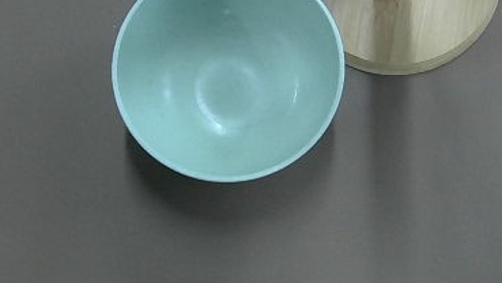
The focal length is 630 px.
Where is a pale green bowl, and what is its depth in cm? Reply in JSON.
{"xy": [229, 59], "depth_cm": 41.8}
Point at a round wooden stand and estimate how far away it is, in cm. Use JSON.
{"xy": [415, 33], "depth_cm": 42.1}
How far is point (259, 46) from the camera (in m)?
0.416
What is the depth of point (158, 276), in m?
0.400
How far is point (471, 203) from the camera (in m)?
0.412
